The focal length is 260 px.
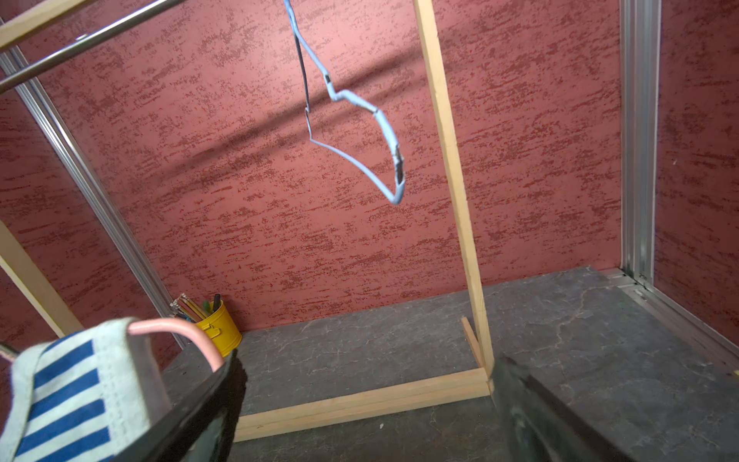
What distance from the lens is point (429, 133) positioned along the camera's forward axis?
51.4 cm

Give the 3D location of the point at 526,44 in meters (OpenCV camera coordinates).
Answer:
(0.277, -0.291, 0.443)

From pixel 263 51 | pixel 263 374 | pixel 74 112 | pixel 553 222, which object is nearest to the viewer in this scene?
pixel 263 51

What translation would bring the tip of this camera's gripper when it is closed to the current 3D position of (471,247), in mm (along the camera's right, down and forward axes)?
(125, -28, 209)

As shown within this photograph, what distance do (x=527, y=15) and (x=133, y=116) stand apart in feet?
2.74

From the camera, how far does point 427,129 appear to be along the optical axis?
51.2 cm

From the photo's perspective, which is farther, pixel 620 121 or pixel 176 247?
pixel 176 247

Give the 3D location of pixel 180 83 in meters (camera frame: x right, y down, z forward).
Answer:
(-0.396, -0.285, 0.555)

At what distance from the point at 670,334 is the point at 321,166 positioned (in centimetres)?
64.3

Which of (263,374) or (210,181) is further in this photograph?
(210,181)

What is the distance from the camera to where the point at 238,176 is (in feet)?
2.01

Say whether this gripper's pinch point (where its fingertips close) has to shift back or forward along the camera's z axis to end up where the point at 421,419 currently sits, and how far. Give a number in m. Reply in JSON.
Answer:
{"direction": "forward", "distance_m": 0.297}

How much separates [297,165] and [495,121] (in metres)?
0.41

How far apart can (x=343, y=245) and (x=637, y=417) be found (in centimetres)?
52.9

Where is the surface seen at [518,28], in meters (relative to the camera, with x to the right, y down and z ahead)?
(0.261, -0.312, 0.437)

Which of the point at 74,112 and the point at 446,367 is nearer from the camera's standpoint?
the point at 446,367

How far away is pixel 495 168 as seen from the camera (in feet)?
1.70

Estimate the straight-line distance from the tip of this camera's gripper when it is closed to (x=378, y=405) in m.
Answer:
0.38

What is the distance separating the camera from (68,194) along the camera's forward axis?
645 millimetres

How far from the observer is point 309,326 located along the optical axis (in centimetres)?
68.8

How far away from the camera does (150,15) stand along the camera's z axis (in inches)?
9.91

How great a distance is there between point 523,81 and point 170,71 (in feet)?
2.32

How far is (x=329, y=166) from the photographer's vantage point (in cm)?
56.8

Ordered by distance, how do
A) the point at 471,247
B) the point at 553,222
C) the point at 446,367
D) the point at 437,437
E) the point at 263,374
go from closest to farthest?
1. the point at 471,247
2. the point at 437,437
3. the point at 446,367
4. the point at 553,222
5. the point at 263,374

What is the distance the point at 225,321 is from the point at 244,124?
1.567ft

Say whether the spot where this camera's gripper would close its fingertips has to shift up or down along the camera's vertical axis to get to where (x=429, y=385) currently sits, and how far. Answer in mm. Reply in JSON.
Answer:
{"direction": "down", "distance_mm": 178}

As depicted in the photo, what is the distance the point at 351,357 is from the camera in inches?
21.47
